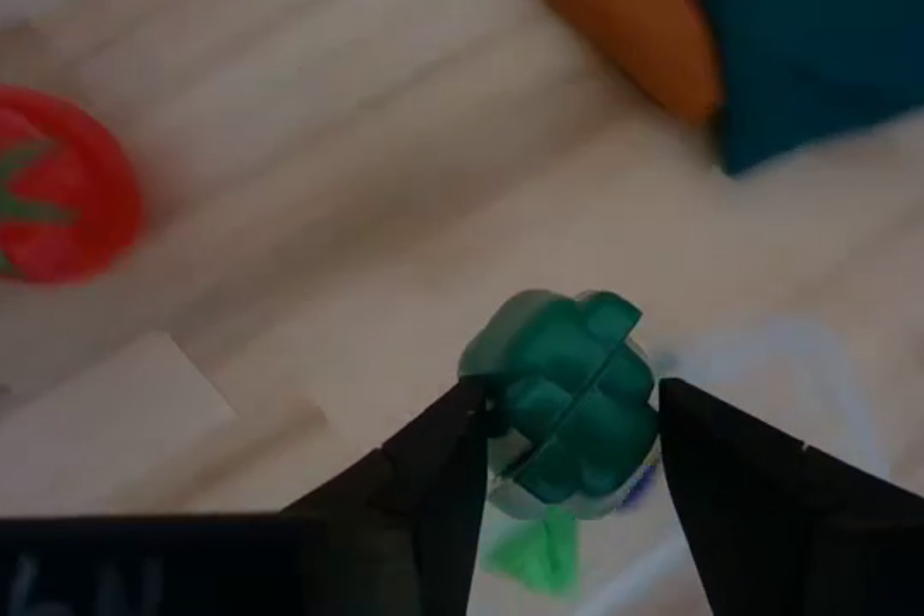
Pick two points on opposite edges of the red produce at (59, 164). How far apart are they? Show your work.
Actual size ≈ 4.9 cm
Endpoints: (59, 98), (59, 283)
Size in pixels = 283 - 98 = 185 px
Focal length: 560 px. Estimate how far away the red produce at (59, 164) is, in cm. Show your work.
Depth = focal length * actual size / size in pixels = 560 * 4.9 / 185 = 14.8 cm
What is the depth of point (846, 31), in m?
0.21
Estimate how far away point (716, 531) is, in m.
0.08
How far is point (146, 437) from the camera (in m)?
0.20
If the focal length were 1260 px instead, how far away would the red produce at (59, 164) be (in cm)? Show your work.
Depth = focal length * actual size / size in pixels = 1260 * 4.9 / 185 = 33.4 cm
